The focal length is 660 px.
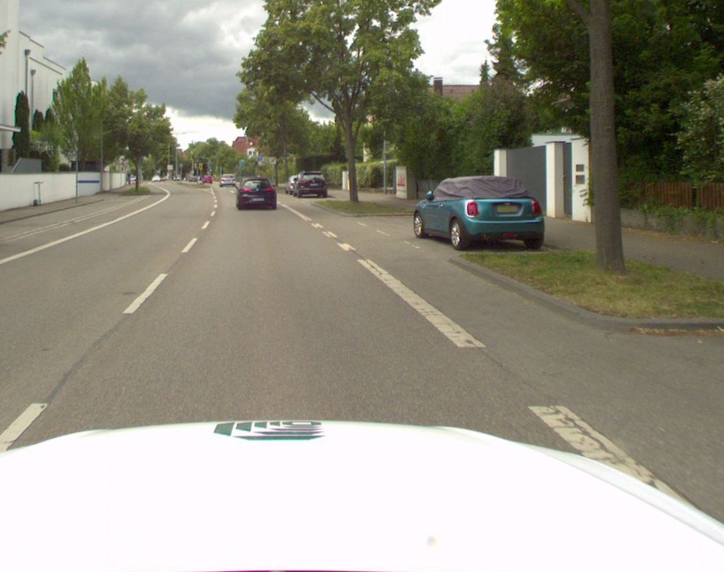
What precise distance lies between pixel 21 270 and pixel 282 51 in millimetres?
17764

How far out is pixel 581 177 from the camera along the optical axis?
1822 cm

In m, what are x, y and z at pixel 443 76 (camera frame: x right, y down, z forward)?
(7.40, -19.52, 61.61)

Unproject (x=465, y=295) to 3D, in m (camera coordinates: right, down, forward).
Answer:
(1.19, 0.07, 8.42)

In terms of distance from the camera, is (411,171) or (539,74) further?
(411,171)

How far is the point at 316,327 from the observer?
6669 mm

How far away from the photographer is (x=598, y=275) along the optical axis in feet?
29.6

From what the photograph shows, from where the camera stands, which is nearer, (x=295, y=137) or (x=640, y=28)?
(x=640, y=28)

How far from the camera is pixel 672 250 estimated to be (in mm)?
12099

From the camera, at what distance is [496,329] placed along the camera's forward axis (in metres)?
6.70

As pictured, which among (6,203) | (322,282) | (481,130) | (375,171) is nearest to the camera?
(322,282)

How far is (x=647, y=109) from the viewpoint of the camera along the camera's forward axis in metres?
15.0

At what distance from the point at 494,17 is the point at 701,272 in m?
8.98

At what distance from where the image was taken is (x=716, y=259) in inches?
432

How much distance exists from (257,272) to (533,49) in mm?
8608

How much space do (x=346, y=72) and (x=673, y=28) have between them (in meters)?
13.2

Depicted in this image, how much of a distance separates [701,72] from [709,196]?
287 centimetres

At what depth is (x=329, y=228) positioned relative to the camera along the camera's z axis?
18.7 metres

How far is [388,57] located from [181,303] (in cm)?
1899

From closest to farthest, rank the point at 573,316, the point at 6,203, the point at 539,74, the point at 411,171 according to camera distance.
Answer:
1. the point at 573,316
2. the point at 539,74
3. the point at 6,203
4. the point at 411,171

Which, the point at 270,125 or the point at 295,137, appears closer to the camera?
the point at 270,125

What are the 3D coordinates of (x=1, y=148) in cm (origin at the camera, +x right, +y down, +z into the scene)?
(-1949, -712, 3230)

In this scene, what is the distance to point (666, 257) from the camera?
11.2 m
